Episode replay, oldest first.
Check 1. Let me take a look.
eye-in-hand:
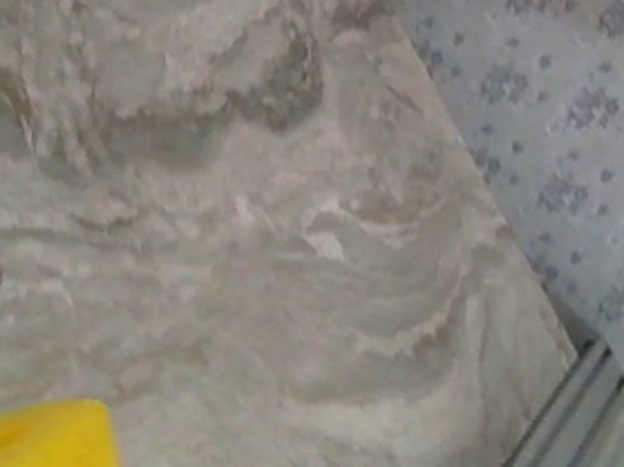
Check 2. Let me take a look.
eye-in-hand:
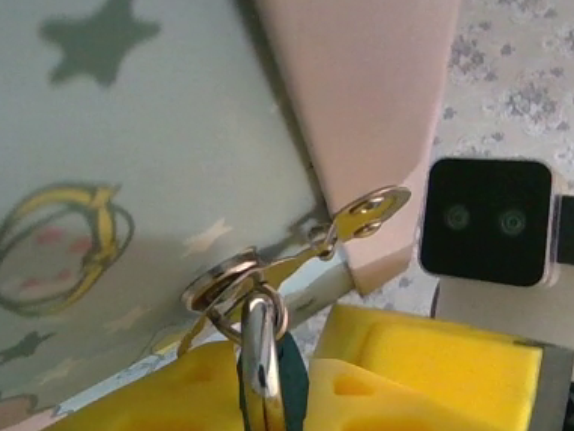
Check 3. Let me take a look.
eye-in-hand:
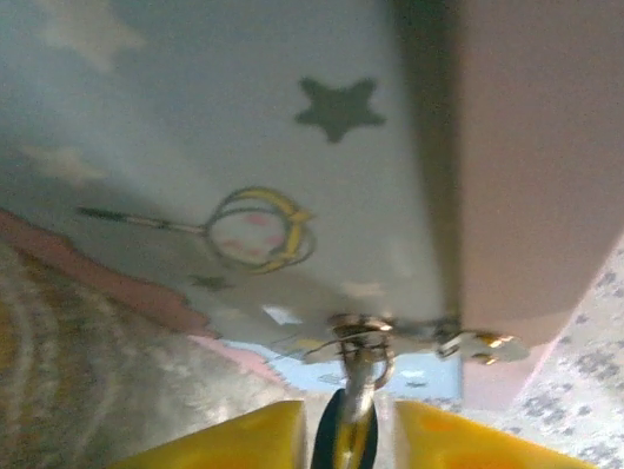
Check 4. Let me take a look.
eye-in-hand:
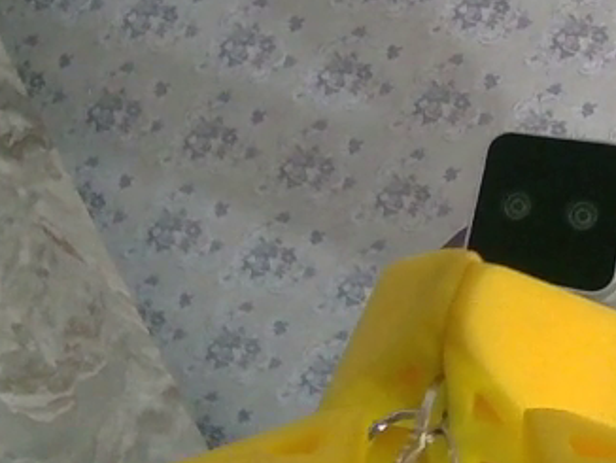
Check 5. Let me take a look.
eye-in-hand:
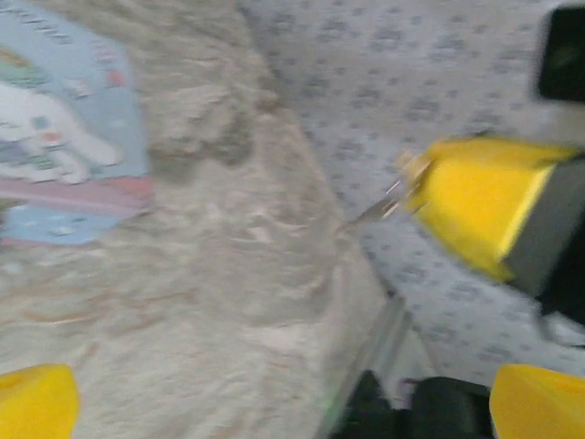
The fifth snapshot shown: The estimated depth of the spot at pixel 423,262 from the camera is 0.70 metres.
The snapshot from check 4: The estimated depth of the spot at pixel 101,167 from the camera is 0.68 metres.
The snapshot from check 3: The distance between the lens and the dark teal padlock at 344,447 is 0.08 metres.
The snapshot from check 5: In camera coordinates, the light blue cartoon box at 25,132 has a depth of 0.21 metres.
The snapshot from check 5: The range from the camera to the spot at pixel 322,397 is 0.45 metres.
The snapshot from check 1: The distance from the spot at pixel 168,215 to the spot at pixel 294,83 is 0.17 metres.
